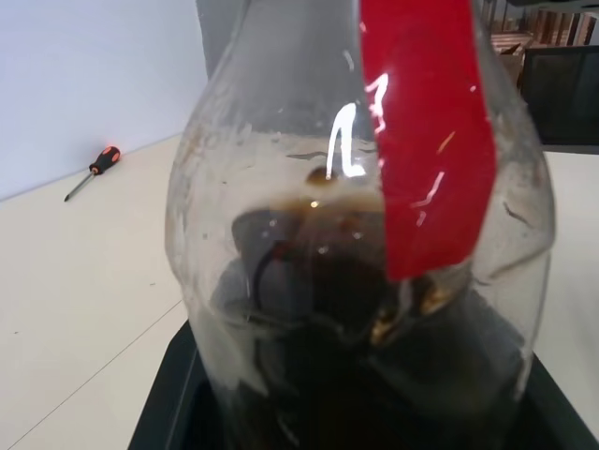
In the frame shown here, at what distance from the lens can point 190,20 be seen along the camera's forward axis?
0.748 metres

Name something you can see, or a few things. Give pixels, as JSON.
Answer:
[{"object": "single bottle", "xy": [359, 280]}]

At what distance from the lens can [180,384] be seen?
0.062 metres

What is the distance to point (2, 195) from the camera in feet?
1.635

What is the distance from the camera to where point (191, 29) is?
75.4 centimetres

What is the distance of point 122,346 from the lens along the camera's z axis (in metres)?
0.259

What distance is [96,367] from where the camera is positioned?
0.801ft

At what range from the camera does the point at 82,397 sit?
0.223 m

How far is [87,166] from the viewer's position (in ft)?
1.974
